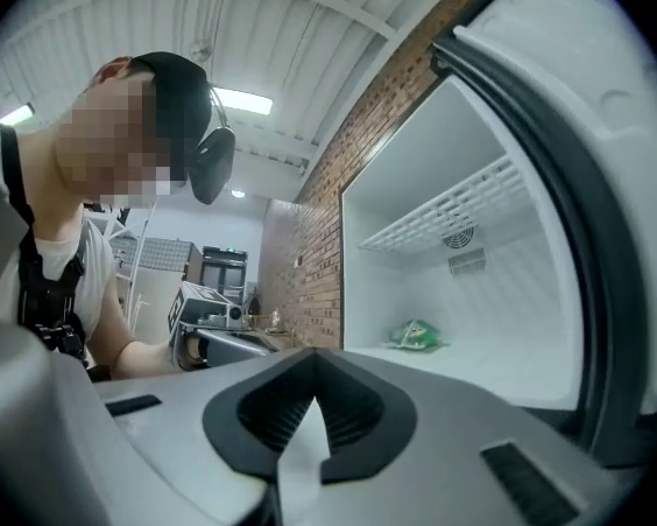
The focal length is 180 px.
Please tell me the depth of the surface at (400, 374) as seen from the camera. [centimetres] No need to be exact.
That's 7 cm.

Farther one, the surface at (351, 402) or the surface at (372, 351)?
The farther one is the surface at (372, 351).

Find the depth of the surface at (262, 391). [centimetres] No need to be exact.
Depth: 6 cm.

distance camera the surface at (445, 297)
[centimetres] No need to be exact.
That's 35 cm.

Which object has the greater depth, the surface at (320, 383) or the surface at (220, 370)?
My answer is the surface at (320, 383).

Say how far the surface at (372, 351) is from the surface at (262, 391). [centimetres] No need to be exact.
33 cm or so.

